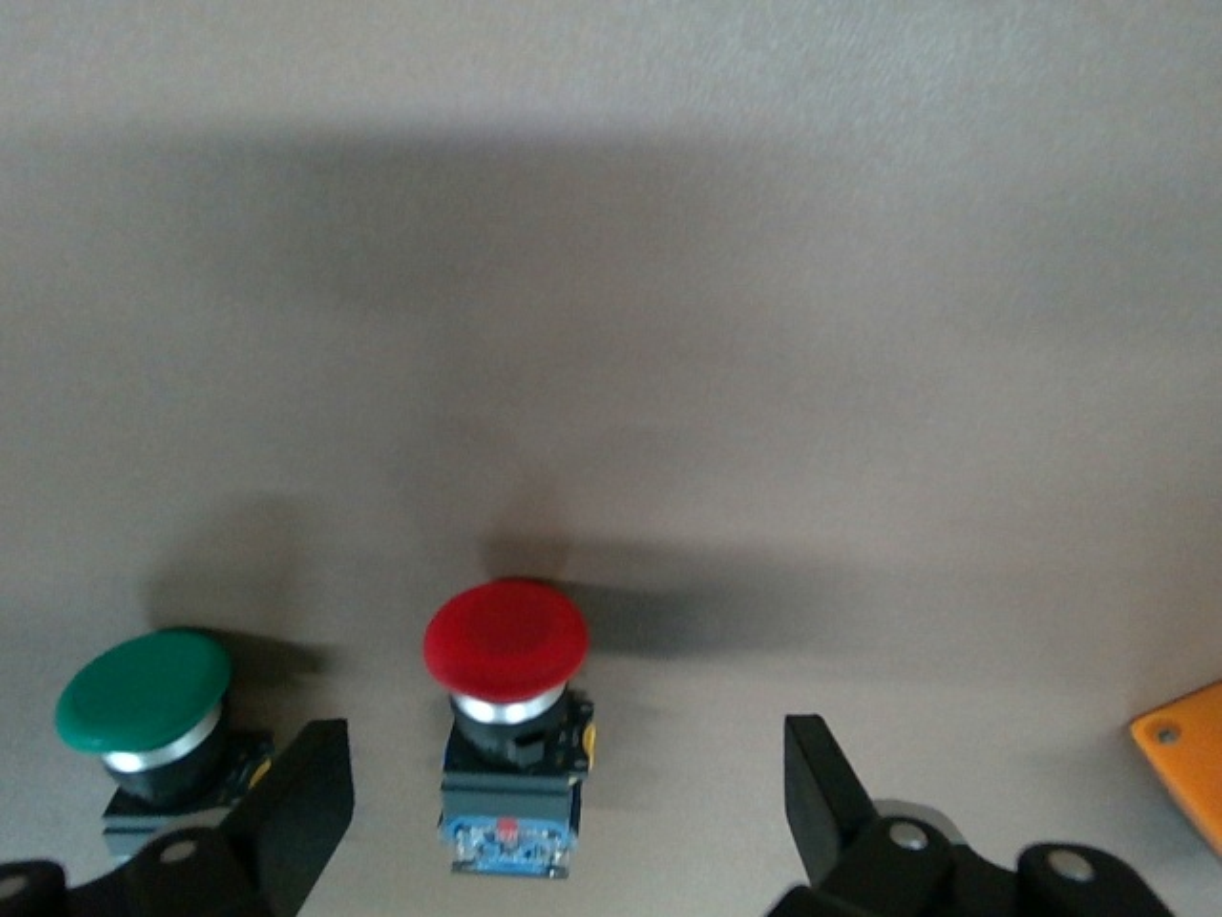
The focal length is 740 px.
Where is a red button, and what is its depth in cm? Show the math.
Position in the image: (506, 640)
Edges: (424, 640), (587, 640)
Span in pixels = 587 - 424 = 163 px
Physical span ≈ 3.8 cm
Depth = focal length · physical span / span in pixels = 740 · 3.8 / 163 = 17.3 cm
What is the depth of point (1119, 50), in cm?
13.6
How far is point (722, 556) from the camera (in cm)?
18.6
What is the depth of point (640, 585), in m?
0.192
